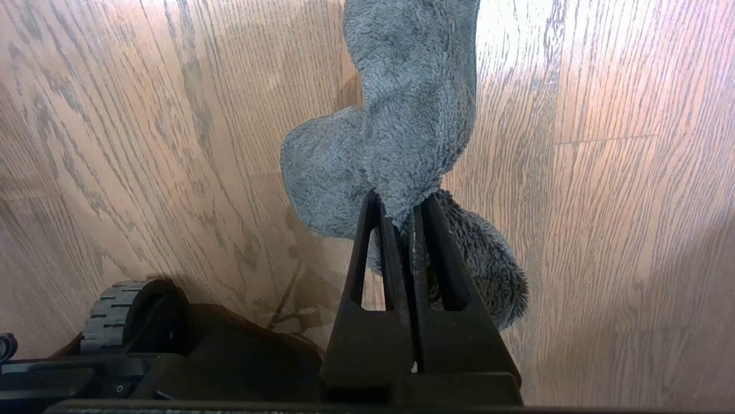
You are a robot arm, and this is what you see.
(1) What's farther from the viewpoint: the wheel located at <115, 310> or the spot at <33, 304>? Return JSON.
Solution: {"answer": "spot at <33, 304>"}
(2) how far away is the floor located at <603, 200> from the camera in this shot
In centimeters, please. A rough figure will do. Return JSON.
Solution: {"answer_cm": 49}
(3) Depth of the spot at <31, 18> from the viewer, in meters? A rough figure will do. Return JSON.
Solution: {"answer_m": 0.40}
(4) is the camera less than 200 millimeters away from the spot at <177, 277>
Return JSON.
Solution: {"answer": false}
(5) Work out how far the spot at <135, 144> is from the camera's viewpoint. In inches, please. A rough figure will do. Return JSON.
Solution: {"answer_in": 18}
